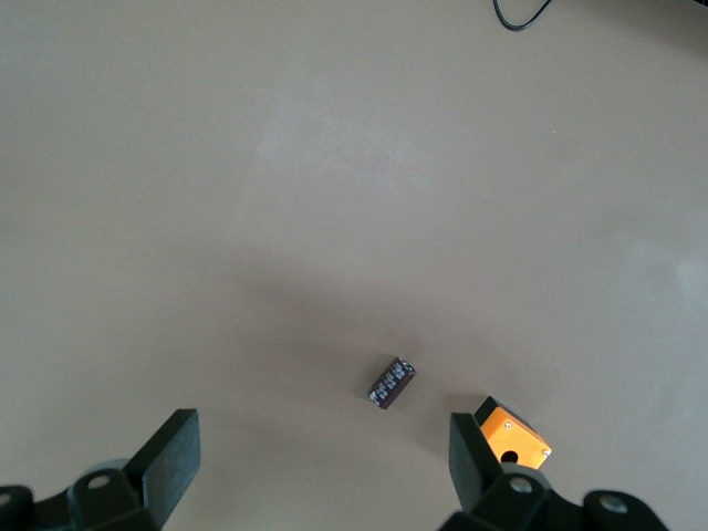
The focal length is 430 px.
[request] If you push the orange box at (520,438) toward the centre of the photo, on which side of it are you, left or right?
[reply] right
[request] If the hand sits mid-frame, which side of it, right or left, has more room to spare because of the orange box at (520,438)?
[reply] left
